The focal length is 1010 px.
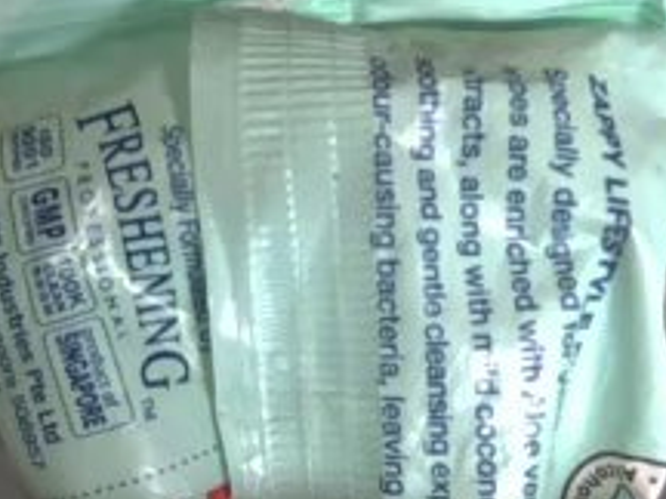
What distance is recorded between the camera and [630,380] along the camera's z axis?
2.75 inches

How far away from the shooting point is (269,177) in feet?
0.22

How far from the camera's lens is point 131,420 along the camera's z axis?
0.07 metres

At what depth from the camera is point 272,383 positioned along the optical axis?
0.213ft

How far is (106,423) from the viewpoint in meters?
0.07

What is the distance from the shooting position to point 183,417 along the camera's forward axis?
6.5 cm

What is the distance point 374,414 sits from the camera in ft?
0.21

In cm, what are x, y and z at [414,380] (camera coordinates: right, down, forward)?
(0.5, 0.9, 6.5)

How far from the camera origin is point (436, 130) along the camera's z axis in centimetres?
6.6

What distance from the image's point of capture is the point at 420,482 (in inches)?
2.56

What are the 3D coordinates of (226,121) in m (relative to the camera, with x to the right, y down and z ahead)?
(-0.007, -0.008, 0.066)

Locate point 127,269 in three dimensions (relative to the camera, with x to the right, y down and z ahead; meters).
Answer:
(-0.013, 0.001, 0.066)
